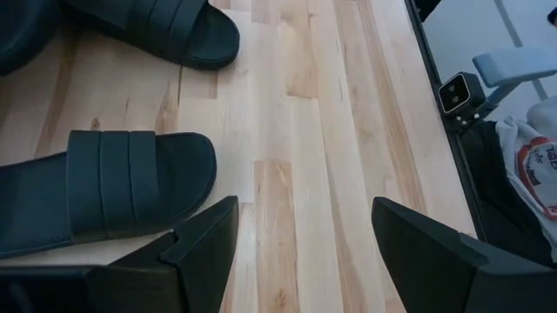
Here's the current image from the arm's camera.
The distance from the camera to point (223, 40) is 355 mm.
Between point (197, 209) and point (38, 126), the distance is 191 mm.
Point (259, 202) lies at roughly 312 mm from the camera.
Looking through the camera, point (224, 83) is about 364 mm away.
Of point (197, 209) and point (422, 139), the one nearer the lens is point (197, 209).
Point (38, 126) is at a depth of 290 mm.
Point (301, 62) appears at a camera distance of 408 mm.
